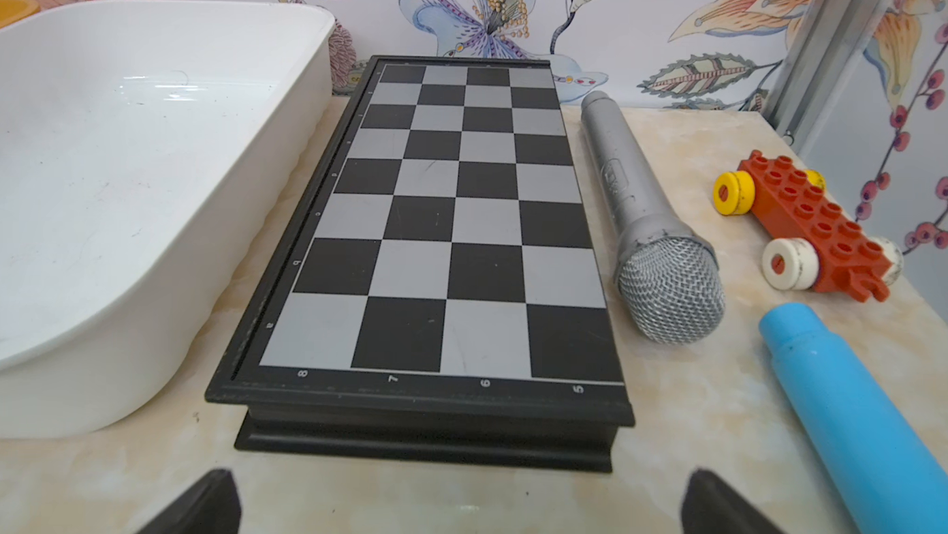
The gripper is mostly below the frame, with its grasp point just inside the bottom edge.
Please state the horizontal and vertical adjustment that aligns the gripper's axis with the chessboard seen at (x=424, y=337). Go 0.7 in to the left and 1.2 in down.
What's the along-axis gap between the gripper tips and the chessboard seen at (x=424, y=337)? Close to 3.6 in.
